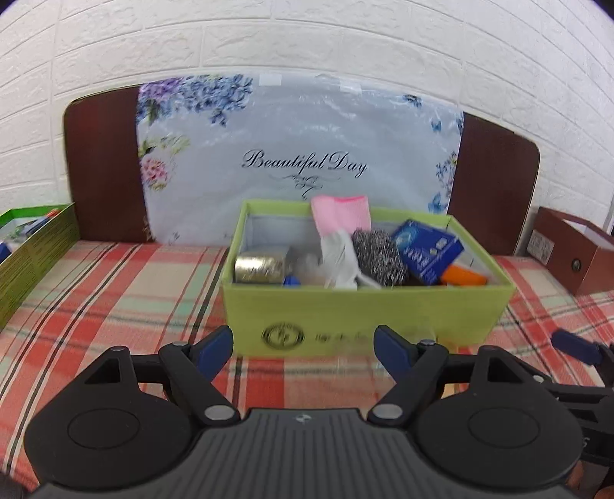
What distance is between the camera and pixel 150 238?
0.42m

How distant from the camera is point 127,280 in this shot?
0.33 m

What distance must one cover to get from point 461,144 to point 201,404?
46.9 cm

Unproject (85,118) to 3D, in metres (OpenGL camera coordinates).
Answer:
(-0.344, 0.223, -0.310)

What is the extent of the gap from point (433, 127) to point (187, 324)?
41.9 centimetres

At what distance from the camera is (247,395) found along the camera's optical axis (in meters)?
0.22

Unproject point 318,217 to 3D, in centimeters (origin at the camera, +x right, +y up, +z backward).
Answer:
(1.7, 4.8, -31.8)

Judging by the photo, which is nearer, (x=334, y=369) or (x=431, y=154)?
(x=334, y=369)

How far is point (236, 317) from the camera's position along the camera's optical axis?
0.720 ft

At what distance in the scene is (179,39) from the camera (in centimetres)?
28.7

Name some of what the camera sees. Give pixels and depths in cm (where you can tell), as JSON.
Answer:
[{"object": "steel scourer", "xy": [378, 257], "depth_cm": 27.7}, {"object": "light green box", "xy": [365, 311], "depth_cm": 22.1}, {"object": "dark green box", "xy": [35, 253]}, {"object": "teal-and-gold carton", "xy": [261, 263], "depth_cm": 22.4}, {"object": "blue medicine box", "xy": [426, 250], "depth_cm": 27.5}, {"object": "brown box", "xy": [576, 253]}]

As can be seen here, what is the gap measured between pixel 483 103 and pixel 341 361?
18.00 inches

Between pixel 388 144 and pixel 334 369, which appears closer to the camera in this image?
pixel 334 369

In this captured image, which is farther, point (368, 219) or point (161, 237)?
point (161, 237)

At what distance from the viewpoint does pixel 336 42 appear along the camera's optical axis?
31.1cm

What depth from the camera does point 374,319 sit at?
22.8 centimetres

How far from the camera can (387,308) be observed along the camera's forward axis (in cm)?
22.1

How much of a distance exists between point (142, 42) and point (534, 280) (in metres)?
0.76
